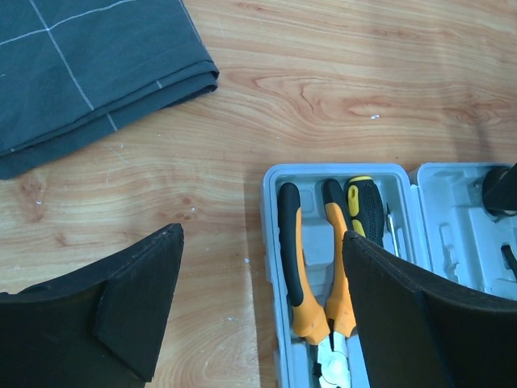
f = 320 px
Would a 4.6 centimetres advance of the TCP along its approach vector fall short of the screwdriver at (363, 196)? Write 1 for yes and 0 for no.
1
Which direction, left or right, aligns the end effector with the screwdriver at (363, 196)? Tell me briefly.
Aligning the TCP with the screwdriver at (363, 196) requires a shift to the right.
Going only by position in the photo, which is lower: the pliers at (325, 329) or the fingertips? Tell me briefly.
The pliers at (325, 329) is lower in the photo.
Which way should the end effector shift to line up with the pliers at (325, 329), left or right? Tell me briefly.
Relative to the end effector, the pliers at (325, 329) falls on the right.
